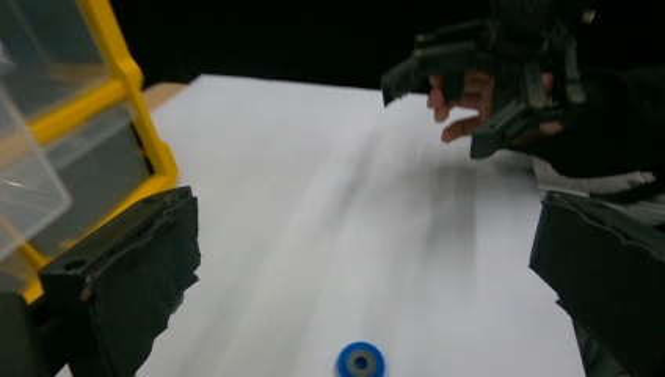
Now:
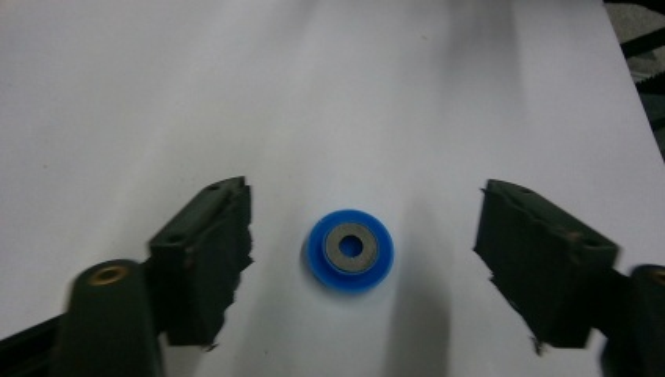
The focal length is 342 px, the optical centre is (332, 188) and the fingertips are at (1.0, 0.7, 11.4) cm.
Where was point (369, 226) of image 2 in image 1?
[371, 352]
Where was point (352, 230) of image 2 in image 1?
[362, 354]
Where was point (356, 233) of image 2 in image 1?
[364, 356]
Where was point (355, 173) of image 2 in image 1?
[366, 319]
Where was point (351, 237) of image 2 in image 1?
[361, 358]
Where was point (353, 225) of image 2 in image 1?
[363, 351]
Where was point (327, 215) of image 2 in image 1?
[348, 345]
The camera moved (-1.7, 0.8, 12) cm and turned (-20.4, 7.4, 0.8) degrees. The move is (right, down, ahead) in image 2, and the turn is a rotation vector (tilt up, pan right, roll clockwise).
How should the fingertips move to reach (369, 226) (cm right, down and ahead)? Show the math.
Match in image 1: (371, 352)
Lens distortion: small
Without the rotation = (371, 352) rotated by (20.4, -7.4, -0.8) degrees = (326, 218)
Shift in x = 326 - 369 = -43 px
Pixels from centre = 326 - 332 = -6 px
Depth = (focal length · move right - pixels from centre · move ahead) / shift = (342 · (-1.7) - (-6) · 12) / (-43) = (-581.4 - (-72)) / (-43) = -509.4 / (-43) = 11.8 cm
Right of the camera = (x - centre x) · depth / focal length = (369 - 332) · 11.8 / 342 = 1.3 cm
Down from the camera = (y - centre y) · depth / focal length = (226 - 188) · 11.8 / 342 = 1.3 cm
Offset = (right, down, depth) - fingertips = (1.3, 1.3, 11.8) - (1.0, 0.7, 11.4) = (0.3, 0.6, 0.4) cm
If I closed now, would that point be between the fingertips? yes
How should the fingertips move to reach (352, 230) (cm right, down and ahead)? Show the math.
Match in image 1: (362, 354)
Lens distortion: small
Without the rotation = (362, 354) rotated by (20.4, -7.4, -0.8) degrees = (318, 220)
Shift in x = 318 - 352 = -34 px
Pixels from centre = 318 - 332 = -14 px
Depth = (focal length · move right - pixels from centre · move ahead) / shift = (342 · (-1.7) - (-14) · 12) / (-34) = (-581.4 - (-168)) / (-34) = -413.4 / (-34) = 12.2 cm
Right of the camera = (x - centre x) · depth / focal length = (352 - 332) · 12.2 / 342 = 0.7 cm
Down from the camera = (y - centre y) · depth / focal length = (230 - 188) · 12.2 / 342 = 1.5 cm
Offset = (right, down, depth) - fingertips = (0.7, 1.5, 12.2) - (1.0, 0.7, 11.4) = (-0.3, 0.8, 0.8) cm
If I closed now, would that point be between the fingertips? yes
